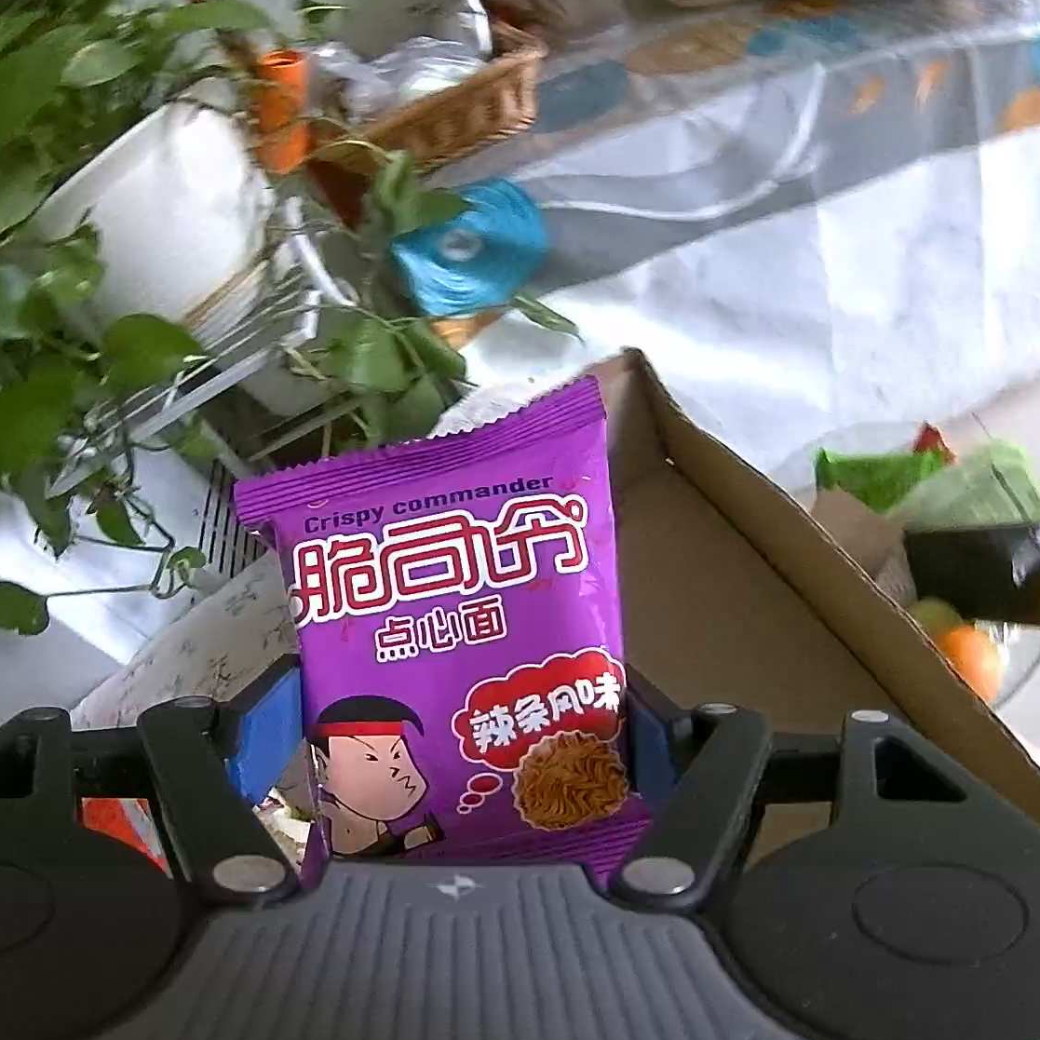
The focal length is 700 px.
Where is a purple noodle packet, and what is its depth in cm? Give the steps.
Position in the image: (452, 579)
Opposite edges: (304, 698), (620, 620)
Span in the image = √((620 - 304)² + (698 - 620)²) = 325 px
Actual span ≈ 5.8 cm
Distance from the camera = focal length × actual span / span in the image = 700 × 5.8 / 325 = 12.5 cm
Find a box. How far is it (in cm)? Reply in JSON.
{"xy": [746, 608], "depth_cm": 29.6}
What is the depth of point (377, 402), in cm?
44.2
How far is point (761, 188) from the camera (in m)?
0.41
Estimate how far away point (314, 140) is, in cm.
46.4
